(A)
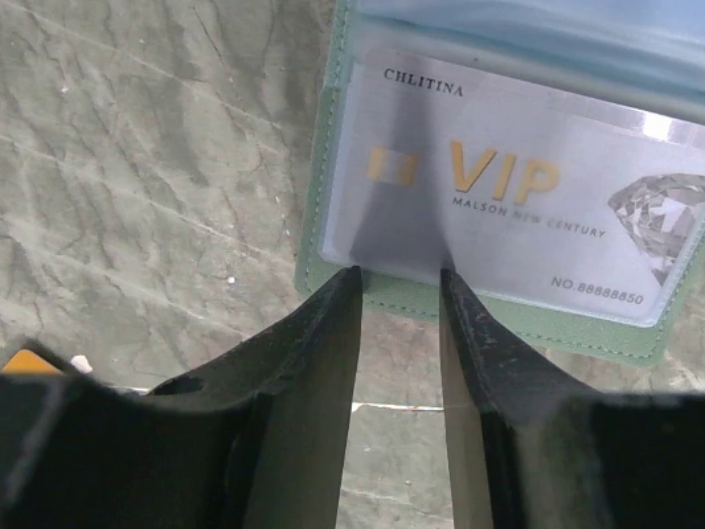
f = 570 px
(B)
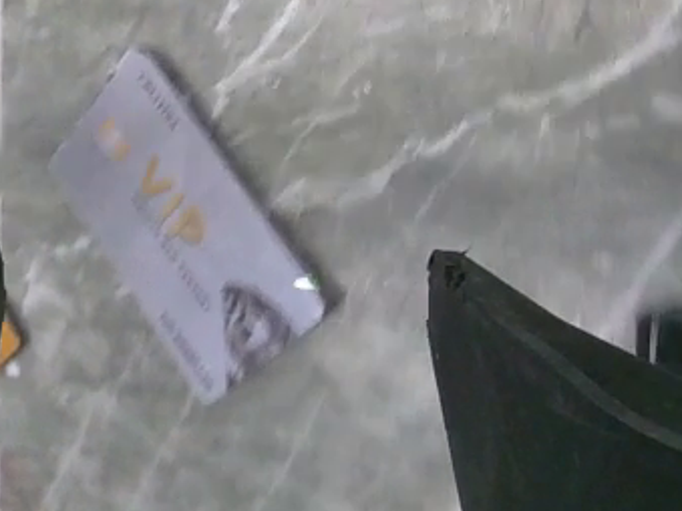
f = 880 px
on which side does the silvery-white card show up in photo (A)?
Right.
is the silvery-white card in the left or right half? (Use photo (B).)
Left.
